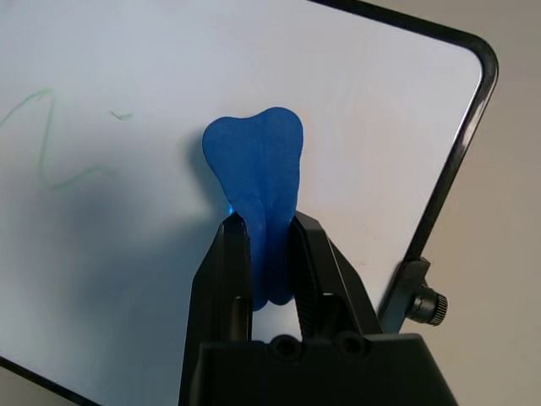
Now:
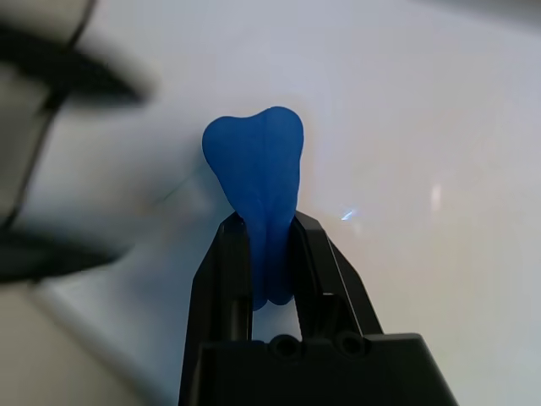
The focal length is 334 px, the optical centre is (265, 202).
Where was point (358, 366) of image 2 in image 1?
on the gripper
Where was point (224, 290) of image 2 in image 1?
on the gripper
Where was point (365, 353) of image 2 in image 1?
on the gripper
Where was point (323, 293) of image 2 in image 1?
on the gripper
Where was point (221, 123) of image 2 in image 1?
on the gripper
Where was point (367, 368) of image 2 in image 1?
on the gripper
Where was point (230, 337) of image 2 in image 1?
on the gripper
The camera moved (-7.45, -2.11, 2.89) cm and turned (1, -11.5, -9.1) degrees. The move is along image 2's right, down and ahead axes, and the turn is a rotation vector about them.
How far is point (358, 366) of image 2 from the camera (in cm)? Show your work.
Match in image 1: it moves with the camera, so can't triangulate
Depth ≈ 6.1 cm
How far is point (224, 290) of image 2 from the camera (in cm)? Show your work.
Match in image 1: it moves with the camera, so can't triangulate
Depth ≈ 8.1 cm
